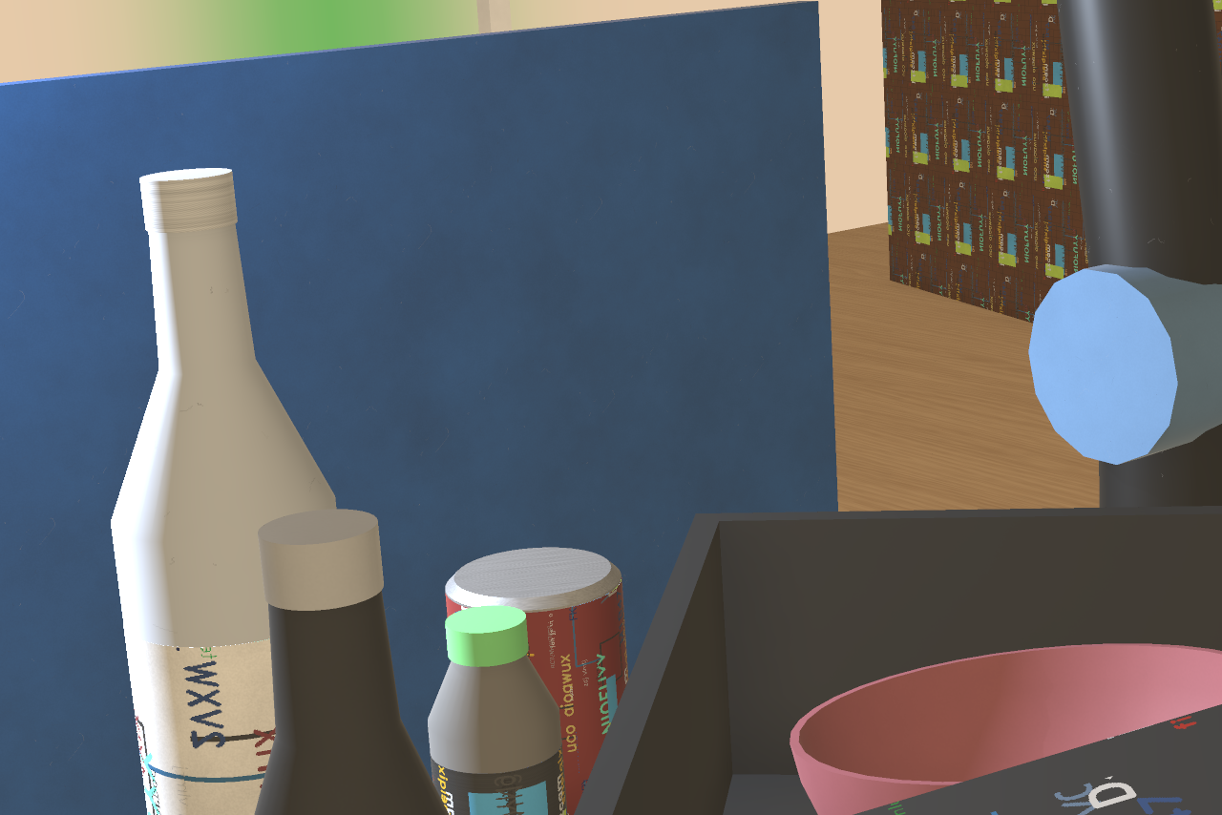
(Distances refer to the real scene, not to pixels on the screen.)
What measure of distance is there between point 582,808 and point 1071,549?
32.6 centimetres

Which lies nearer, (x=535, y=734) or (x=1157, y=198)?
(x=535, y=734)

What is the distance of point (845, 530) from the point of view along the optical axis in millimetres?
864

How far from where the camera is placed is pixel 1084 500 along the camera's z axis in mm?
3632

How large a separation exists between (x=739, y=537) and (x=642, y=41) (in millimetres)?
464

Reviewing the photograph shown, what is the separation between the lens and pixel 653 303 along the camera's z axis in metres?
1.28

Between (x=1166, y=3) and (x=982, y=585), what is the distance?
25.7cm

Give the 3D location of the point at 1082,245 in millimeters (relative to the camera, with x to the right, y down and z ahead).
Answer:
(1125, -386, 4862)

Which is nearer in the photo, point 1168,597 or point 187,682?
point 187,682

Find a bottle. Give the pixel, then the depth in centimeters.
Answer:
(495, 721), 74.0 centimeters

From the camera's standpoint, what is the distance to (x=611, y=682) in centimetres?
84.2

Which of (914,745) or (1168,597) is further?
(1168,597)

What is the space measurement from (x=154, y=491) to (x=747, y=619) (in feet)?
1.00

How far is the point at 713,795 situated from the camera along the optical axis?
0.83m

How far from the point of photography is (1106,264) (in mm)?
887

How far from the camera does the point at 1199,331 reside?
0.86m

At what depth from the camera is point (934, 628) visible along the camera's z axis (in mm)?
868

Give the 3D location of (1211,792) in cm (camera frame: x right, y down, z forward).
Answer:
(15.4, 9.9, 52.3)
